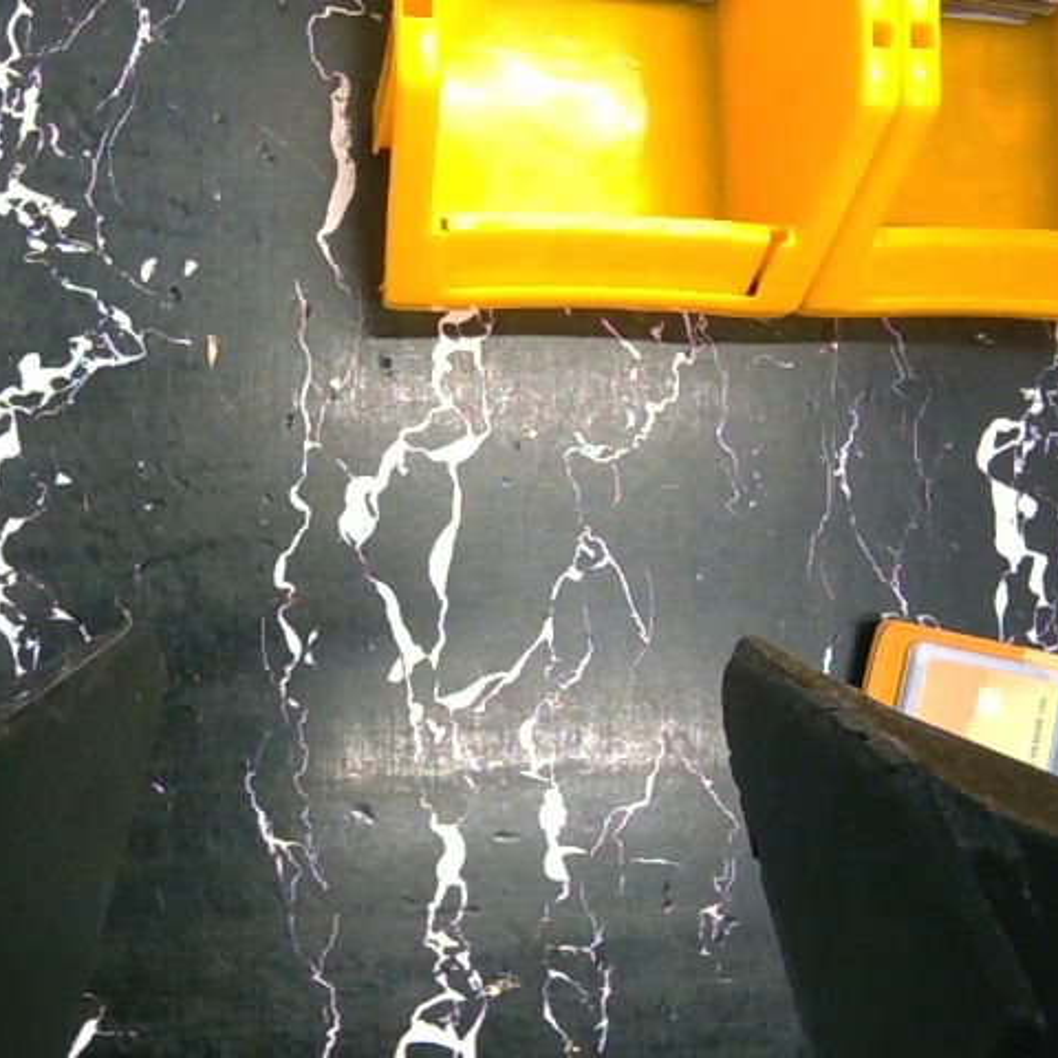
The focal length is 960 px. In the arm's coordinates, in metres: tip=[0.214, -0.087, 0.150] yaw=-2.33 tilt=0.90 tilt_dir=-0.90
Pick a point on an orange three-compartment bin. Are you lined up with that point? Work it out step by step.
Orange three-compartment bin: pixel (591, 232)
Spot straight below the gripper: (360, 602)
Gap right in the picture ≈ 0.056 m
Gap up in the picture ≈ 0.099 m
Picture right, in the arm's axes = (cos(yaw), sin(yaw)) = (cos(-2.33), sin(-2.33)) = (-0.688, -0.725)
Picture up, in the arm's axes = (-sin(yaw), cos(yaw)) = (0.725, -0.688)
Move = gap right · picture right + gap up · picture up = 0.056 · (-0.688, -0.725) + 0.099 · (0.725, -0.688) = (0.033, -0.109) m
Target = tip + move = (0.214, -0.087) + (0.033, -0.109) = (0.247, -0.196) m
Length of the move = √(0.033² + (-0.109)²) = 0.114 m
Lined up (within 0.02 m)? 0.114 ≥ 0.02, so no
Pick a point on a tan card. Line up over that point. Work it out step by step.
Tan card: pixel (988, 706)
Spot straight below the gripper: (360, 602)
Gap right in the picture ≈ 0.203 m
Gap up in the picture ≈ -0.036 m
Picture right, in the arm's axes = (cos(yaw), sin(yaw)) = (cos(-2.33), sin(-2.33)) = (-0.688, -0.725)
Picture up, in the arm's axes = (-sin(yaw), cos(yaw)) = (0.725, -0.688)
Move = gap right · picture right + gap up · picture up = 0.203 · (-0.688, -0.725) + (-0.036) · (0.725, -0.688) = (-0.166, -0.122) m
Target = tip + move = (0.214, -0.087) + (-0.166, -0.122) = (0.048, -0.209) m
Length of the move = √((-0.166)² + (-0.122)²) = 0.206 m
Lined up before the move (within 0.02 m)? 0.206 ≥ 0.02, so no
